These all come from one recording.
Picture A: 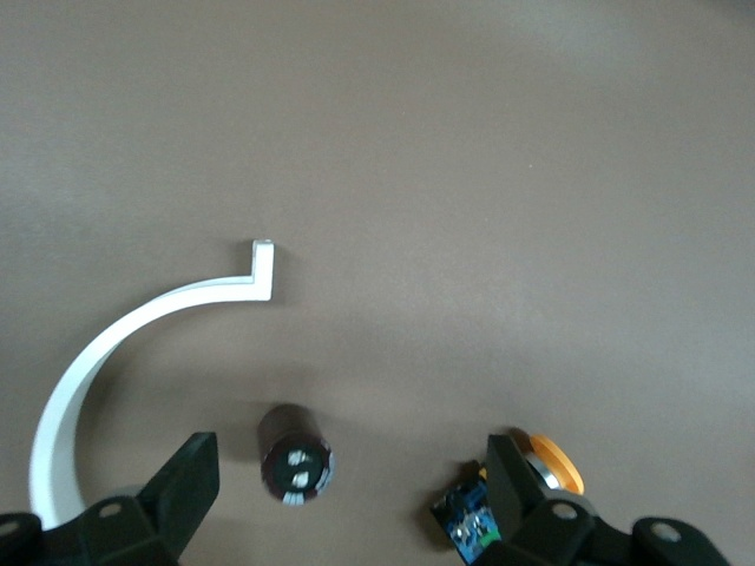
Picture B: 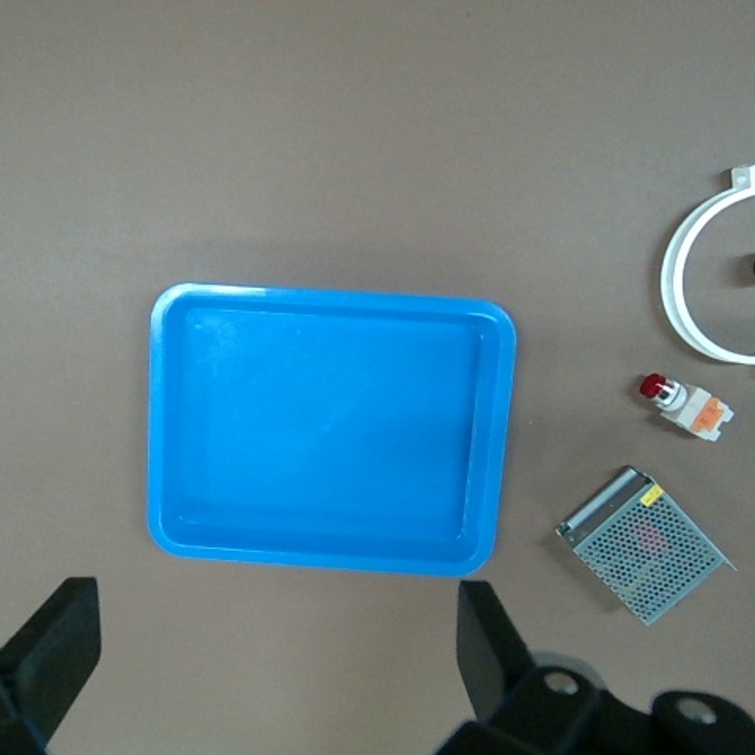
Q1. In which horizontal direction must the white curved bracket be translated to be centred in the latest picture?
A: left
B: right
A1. A

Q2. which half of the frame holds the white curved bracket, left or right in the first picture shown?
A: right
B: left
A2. B

